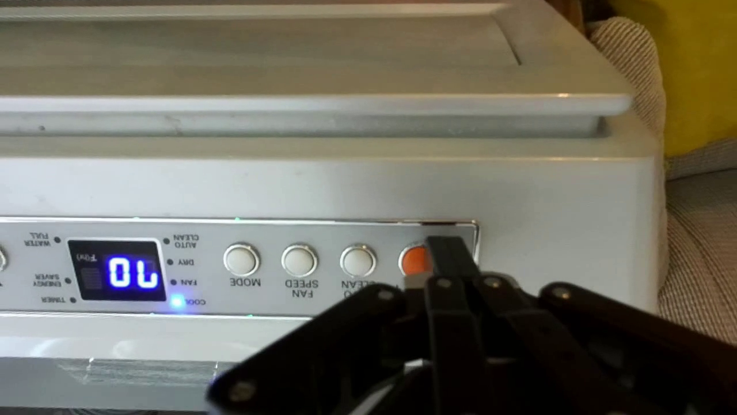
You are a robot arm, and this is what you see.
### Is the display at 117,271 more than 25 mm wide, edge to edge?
Yep

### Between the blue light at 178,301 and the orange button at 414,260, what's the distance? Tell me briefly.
Roughly 110 mm.

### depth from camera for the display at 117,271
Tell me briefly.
191 mm or so.

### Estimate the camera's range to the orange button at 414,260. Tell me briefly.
Roughly 183 mm from the viewpoint.

